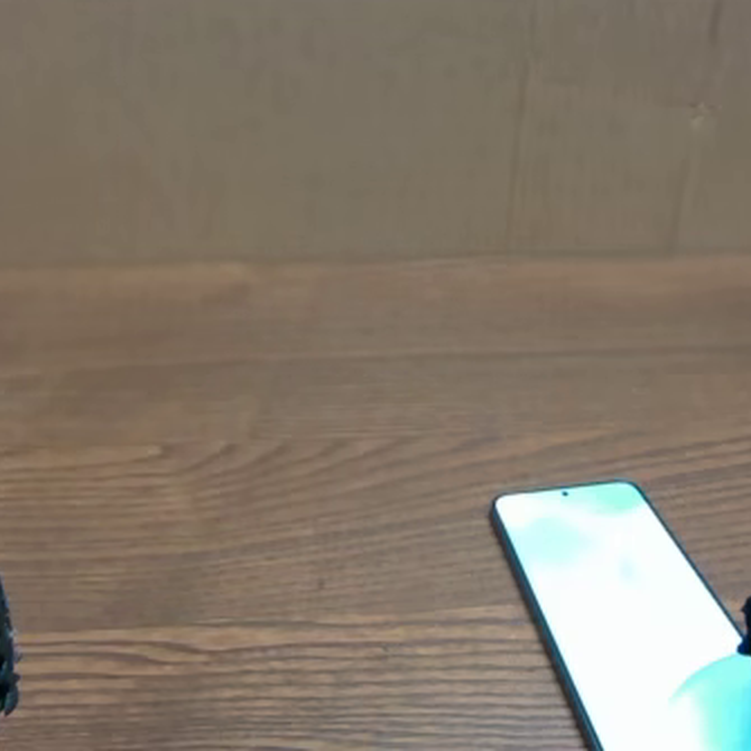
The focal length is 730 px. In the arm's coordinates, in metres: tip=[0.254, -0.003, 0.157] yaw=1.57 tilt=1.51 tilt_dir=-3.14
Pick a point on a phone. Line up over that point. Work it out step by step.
Phone: pixel (628, 615)
Going straight down, the gripper lands: below the picture
Gap right in the picture ≈ 0.107 m
Gap up in the picture ≈ 0.131 m
Picture right, in the arm's axes = (cos(yaw), sin(yaw)) = (cos(1.57), sin(1.57)) = (0.001, 1.000)
Picture up, in the arm's axes = (-sin(yaw), cos(yaw)) = (-1.000, 0.001)
Move = gap right × picture right + gap up × picture up = 0.107 × (0.001, 1.000) + 0.131 × (-1.000, 0.001) = (-0.131, 0.107) m
Target = tip + move = (0.254, -0.003) + (-0.131, 0.107) = (0.123, 0.104) m
Length of the move = √((-0.131)² + 0.107²) = 0.169 m
Lined up before moving (within 0.02 m)? 0.169 ≥ 0.02, so no
